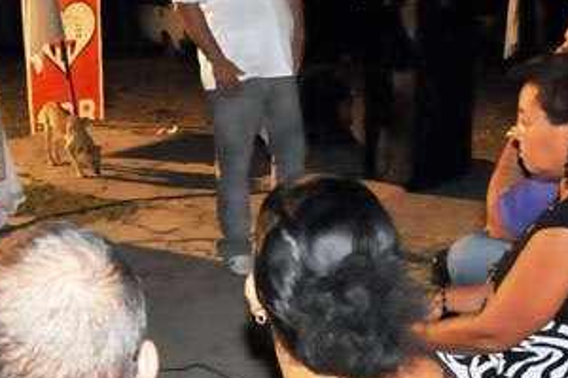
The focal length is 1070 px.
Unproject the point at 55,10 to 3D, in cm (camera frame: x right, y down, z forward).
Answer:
(-155, -122, 711)

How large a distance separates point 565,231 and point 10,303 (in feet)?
5.37

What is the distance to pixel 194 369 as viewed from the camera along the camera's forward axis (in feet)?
14.1

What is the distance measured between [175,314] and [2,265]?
3.50 metres

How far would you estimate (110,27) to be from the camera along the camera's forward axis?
1258cm

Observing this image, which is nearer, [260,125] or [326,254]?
[326,254]

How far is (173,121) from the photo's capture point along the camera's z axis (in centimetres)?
894

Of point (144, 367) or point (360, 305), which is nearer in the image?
point (144, 367)

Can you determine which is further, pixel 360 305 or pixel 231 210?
pixel 231 210

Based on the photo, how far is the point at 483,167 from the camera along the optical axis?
24.2ft

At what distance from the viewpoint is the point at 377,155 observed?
6.90 metres

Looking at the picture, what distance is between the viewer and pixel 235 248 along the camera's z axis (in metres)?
5.30

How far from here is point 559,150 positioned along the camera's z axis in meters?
2.86

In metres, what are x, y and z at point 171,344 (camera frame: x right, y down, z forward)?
(-0.48, 0.66, 4.52)

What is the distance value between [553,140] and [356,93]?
771cm

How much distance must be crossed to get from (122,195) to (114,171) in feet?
2.14

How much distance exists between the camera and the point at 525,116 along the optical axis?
9.57 feet

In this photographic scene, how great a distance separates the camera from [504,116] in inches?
368

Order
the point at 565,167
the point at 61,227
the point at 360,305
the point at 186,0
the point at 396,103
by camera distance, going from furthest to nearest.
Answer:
the point at 396,103 → the point at 186,0 → the point at 565,167 → the point at 360,305 → the point at 61,227

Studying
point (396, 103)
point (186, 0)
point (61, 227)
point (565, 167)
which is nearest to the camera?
point (61, 227)

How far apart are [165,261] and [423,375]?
3.71 m

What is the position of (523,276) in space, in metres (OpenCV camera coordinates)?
(0.57, 0.21, 2.64)

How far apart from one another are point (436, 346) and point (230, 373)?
5.18 ft
